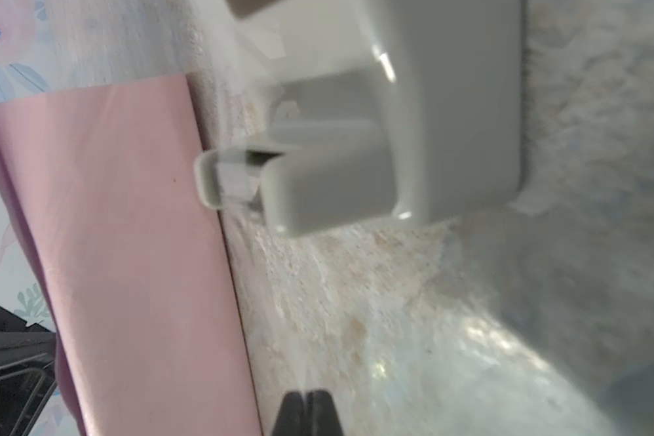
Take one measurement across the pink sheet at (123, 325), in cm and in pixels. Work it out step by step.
Physical size ≈ 7.5 cm
Opposite edges: (60, 340), (235, 299)
Size in the image = √((235 - 60)² + (340 - 299)²) = 180 px
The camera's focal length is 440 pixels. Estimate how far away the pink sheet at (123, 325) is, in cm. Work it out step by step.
Depth = focal length · physical size / size in the image = 440 · 7.5 / 180 = 18.3 cm
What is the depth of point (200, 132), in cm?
21.8
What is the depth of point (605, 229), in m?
0.069
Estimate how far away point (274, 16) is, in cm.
7.5
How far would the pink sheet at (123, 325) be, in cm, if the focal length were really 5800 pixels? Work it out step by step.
Depth = focal length · physical size / size in the image = 5800 · 7.5 / 180 = 241.7 cm
